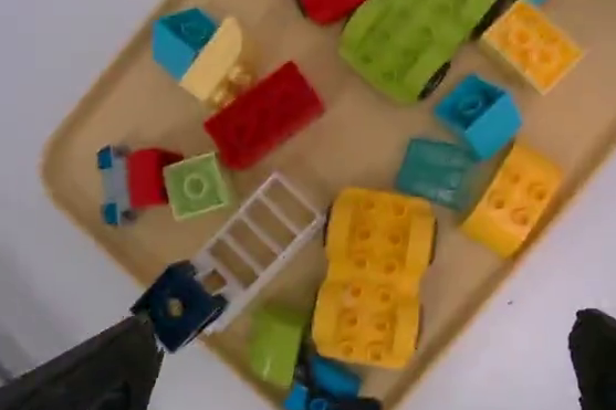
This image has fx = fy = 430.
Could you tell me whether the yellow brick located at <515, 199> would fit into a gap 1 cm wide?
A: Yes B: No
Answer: B: No
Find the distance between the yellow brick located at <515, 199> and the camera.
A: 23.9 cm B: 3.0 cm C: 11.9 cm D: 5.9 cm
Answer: A: 23.9 cm
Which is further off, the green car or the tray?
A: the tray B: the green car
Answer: A: the tray
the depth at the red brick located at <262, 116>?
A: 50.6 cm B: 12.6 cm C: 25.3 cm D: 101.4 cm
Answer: C: 25.3 cm
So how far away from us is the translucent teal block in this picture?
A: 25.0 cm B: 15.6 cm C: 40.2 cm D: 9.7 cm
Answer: A: 25.0 cm
